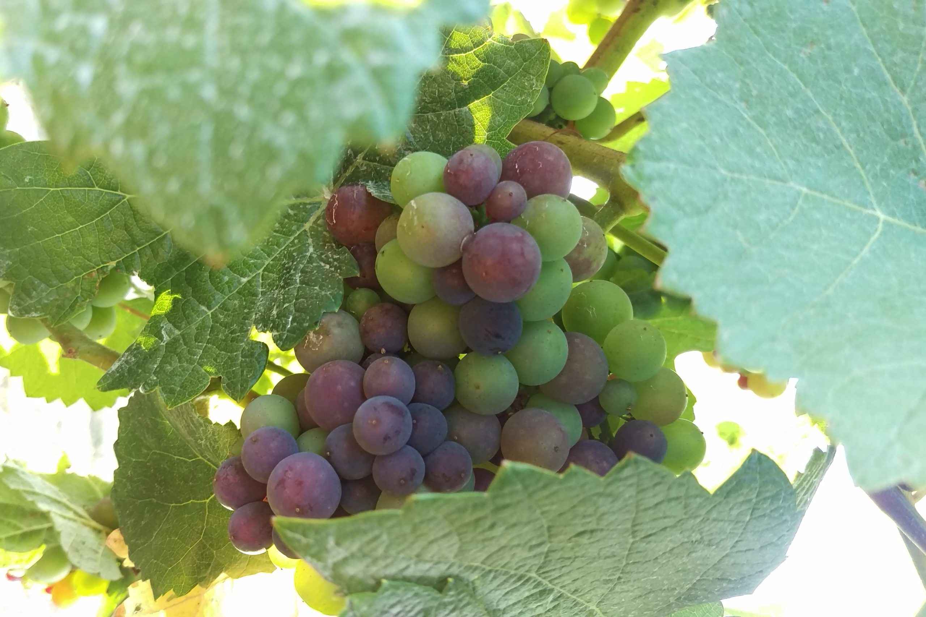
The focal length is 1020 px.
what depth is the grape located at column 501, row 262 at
~6.5 in.
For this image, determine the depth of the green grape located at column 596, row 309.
~7.9 in.
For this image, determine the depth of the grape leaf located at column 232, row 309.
~8.1 in.
